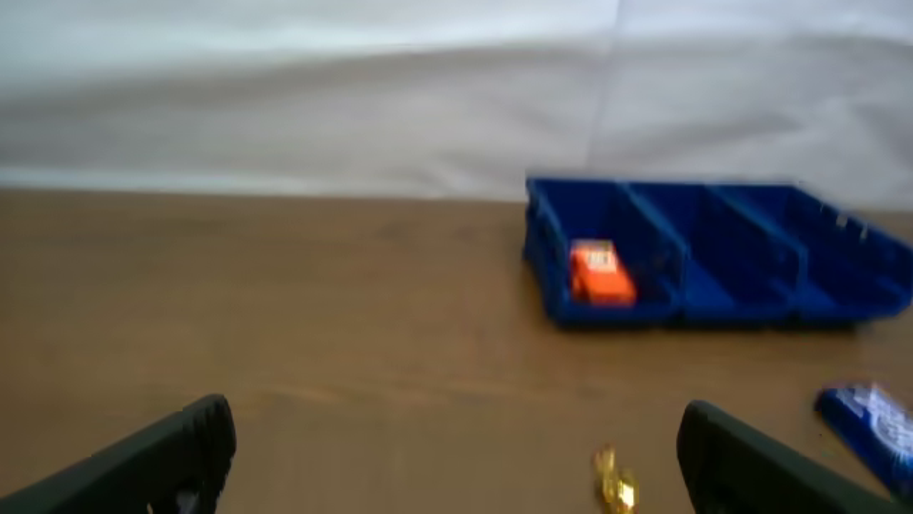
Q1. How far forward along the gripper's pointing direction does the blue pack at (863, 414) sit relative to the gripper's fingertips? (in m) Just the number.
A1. 0.163

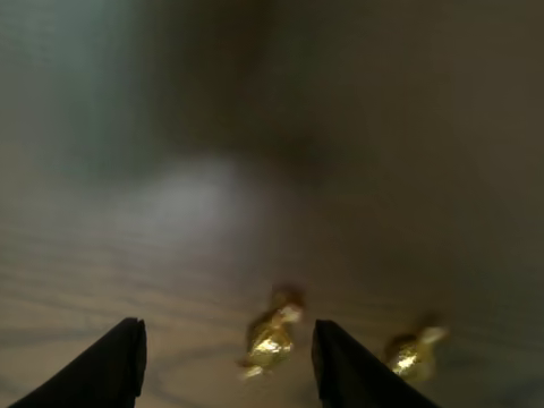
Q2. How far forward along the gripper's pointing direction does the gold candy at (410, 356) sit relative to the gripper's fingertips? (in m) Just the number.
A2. 0.067

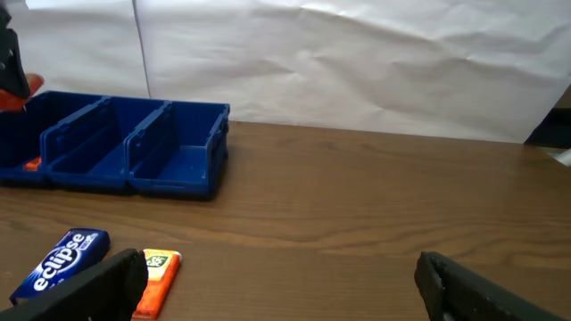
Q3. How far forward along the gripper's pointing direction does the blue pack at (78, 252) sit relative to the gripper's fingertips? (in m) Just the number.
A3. 0.119

